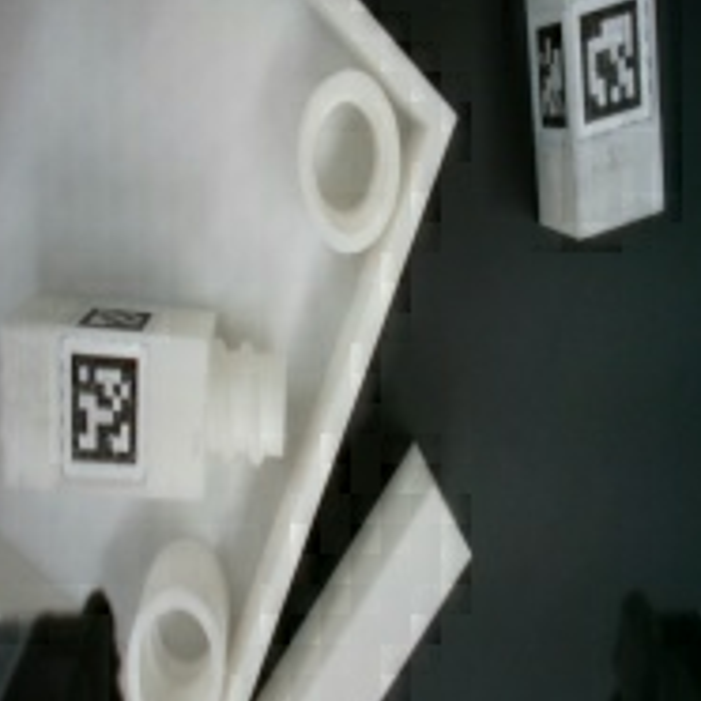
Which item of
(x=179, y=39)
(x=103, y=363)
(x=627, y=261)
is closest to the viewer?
(x=103, y=363)

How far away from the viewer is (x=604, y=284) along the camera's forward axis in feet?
0.781

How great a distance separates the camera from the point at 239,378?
19.7cm

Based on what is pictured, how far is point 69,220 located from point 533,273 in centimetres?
17.2

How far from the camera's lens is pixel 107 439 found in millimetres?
185

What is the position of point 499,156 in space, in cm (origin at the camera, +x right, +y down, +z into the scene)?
(5.6, -4.1, 22.6)

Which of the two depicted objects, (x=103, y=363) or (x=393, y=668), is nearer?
(x=103, y=363)

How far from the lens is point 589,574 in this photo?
25.2 cm

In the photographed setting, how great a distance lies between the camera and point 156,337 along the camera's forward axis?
18.4 cm

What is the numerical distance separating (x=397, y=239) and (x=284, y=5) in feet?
0.205

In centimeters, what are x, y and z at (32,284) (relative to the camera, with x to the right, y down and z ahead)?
(-11.3, -1.3, 20.7)

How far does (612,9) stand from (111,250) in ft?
0.573

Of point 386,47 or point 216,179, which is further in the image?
point 216,179

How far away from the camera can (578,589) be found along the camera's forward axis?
0.252 meters

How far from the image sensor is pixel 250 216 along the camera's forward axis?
21.4 centimetres

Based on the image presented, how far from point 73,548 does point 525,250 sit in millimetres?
183

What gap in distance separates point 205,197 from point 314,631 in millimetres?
98

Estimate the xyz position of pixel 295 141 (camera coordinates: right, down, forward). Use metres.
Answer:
(-0.020, -0.042, 0.212)

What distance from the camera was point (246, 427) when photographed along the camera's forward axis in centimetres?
19.6

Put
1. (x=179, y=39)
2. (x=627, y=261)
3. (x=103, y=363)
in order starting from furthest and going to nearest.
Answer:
(x=627, y=261), (x=179, y=39), (x=103, y=363)

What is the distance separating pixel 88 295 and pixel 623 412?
208 mm

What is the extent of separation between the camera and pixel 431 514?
209 millimetres
